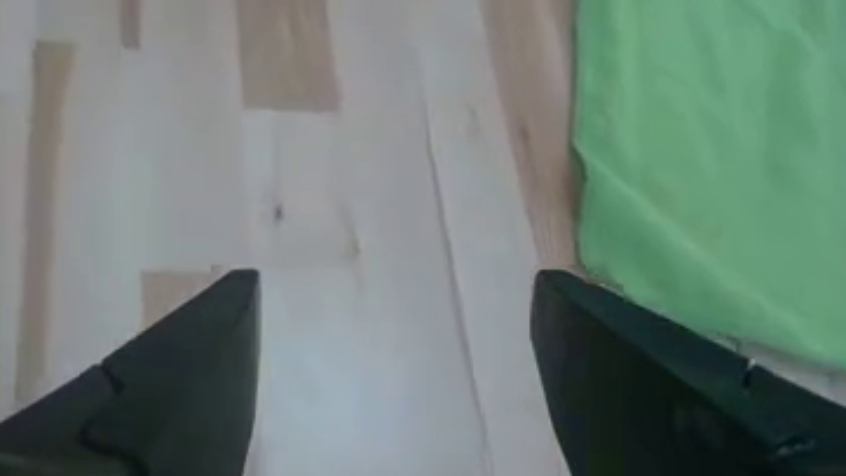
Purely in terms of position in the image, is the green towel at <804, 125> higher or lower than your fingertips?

higher

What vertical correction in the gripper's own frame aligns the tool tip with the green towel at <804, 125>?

3.0 in down

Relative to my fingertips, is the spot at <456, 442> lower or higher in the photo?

lower

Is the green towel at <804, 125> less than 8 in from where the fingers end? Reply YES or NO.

NO

